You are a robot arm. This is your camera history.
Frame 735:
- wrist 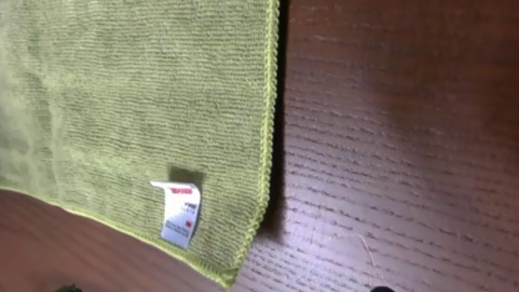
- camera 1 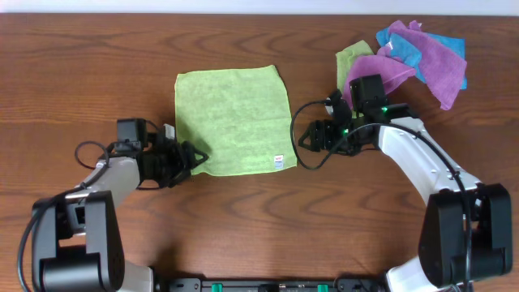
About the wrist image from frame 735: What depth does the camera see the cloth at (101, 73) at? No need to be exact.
21 centimetres from the camera.
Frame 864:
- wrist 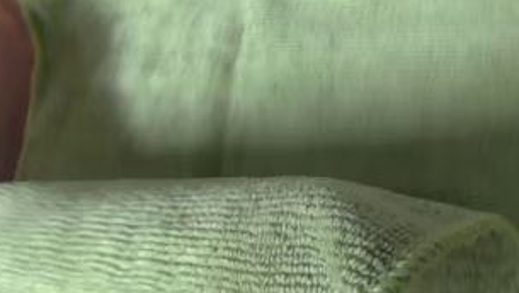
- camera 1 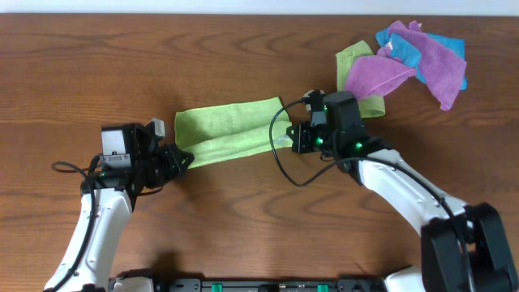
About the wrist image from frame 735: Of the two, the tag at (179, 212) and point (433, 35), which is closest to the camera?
Looks like point (433, 35).
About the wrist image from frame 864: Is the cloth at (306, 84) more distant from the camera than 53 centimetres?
no
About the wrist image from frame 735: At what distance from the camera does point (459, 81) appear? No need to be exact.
Estimated at 13 centimetres.
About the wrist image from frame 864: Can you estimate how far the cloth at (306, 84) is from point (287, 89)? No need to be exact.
My estimate is 1 centimetre.
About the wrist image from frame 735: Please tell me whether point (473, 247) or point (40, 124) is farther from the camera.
It would be point (40, 124).
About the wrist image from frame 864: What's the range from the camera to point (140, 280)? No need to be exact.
The camera is 17 centimetres from point (140, 280).
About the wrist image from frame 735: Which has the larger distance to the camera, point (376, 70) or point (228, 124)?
Point (228, 124) is deeper.
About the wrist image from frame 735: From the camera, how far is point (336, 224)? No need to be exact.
About 16 centimetres.
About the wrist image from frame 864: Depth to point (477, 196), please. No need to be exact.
Point (477, 196) sits about 17 centimetres away.
